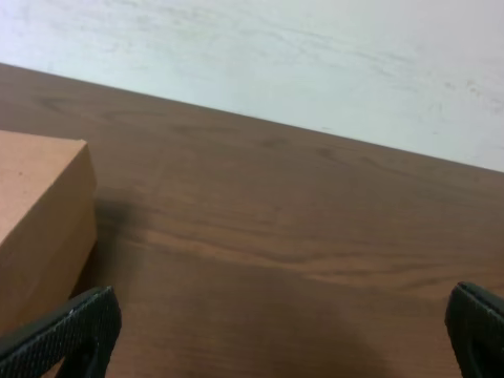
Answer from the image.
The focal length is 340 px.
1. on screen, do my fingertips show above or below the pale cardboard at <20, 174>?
In the picture, the fingertips are below the pale cardboard at <20, 174>.
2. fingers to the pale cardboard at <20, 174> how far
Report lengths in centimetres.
Looks like 19.0 centimetres.
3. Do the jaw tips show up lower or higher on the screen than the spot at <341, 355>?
The jaw tips are higher in the frame.
